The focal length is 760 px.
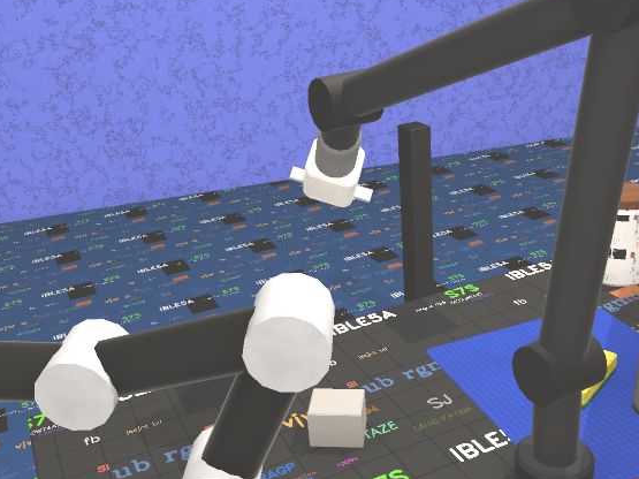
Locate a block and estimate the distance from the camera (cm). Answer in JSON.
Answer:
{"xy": [337, 418], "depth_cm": 78.9}

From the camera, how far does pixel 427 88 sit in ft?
2.206

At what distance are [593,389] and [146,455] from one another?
49.5 cm

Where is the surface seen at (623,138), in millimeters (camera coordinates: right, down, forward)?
(219, -73, 548)

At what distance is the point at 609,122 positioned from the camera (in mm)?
541

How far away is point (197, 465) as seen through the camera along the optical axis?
51.0cm

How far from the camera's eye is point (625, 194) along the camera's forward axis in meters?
1.050

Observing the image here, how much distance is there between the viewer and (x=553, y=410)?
2.220 ft

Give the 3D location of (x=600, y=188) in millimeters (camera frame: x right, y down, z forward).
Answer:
(210, -38, 567)

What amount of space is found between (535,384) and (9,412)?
6.690 ft

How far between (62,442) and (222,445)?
43.0 cm

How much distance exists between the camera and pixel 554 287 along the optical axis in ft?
2.061

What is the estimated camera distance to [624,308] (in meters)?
1.026

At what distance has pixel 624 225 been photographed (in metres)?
1.038
